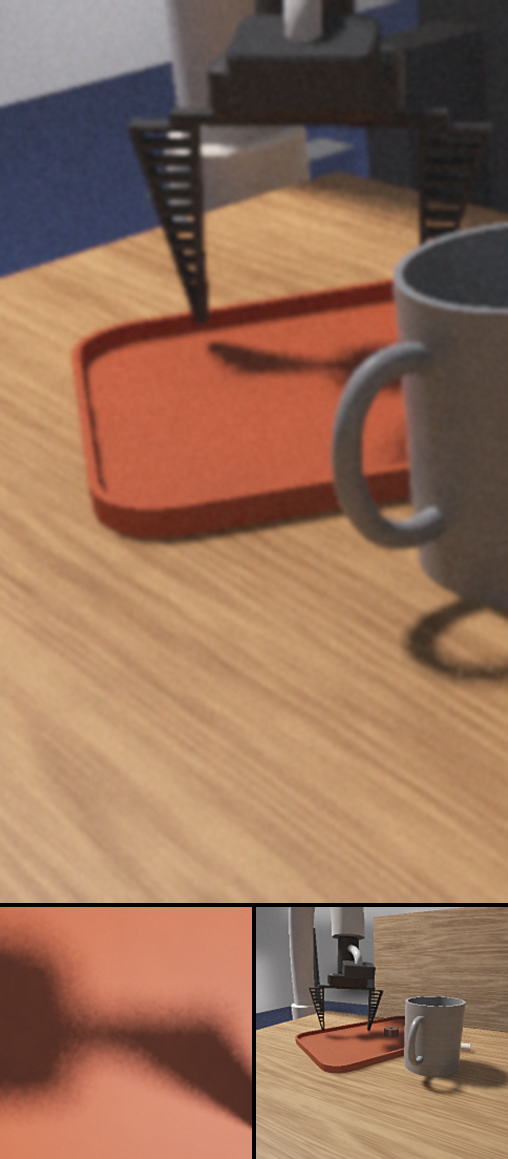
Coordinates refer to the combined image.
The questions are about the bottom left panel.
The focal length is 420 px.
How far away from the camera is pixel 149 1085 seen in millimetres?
136

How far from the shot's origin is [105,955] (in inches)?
4.95

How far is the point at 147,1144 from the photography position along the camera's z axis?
0.460 feet

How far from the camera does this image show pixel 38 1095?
5.18 inches

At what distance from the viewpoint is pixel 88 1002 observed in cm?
12.8

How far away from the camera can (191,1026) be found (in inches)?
5.28

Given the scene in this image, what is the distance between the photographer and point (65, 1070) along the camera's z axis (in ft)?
0.43

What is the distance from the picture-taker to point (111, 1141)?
0.14 metres
